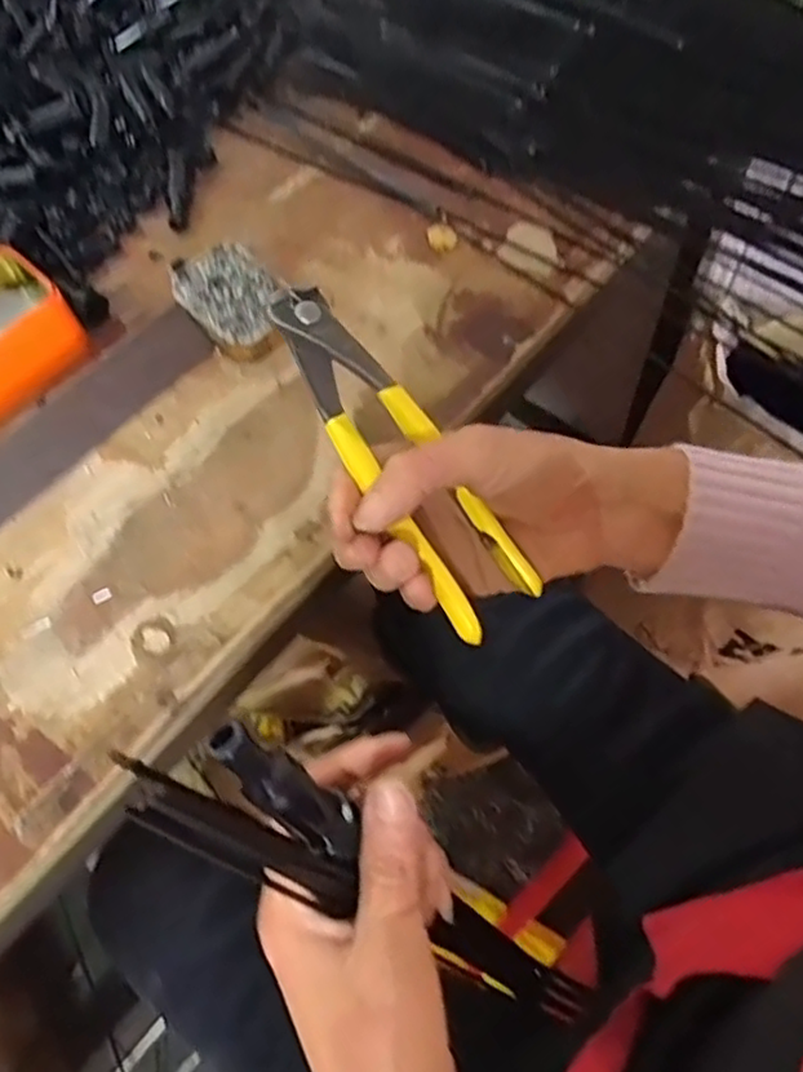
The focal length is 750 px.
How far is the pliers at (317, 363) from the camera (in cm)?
32.0
